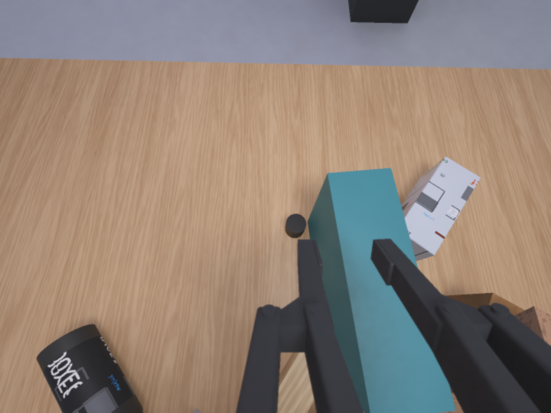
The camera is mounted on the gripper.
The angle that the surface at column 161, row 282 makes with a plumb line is 90 deg.
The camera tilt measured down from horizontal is 70 deg.
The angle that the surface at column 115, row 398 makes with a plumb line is 35 deg.
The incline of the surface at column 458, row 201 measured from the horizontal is 0 deg.
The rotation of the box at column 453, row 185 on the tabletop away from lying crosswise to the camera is 51 deg.
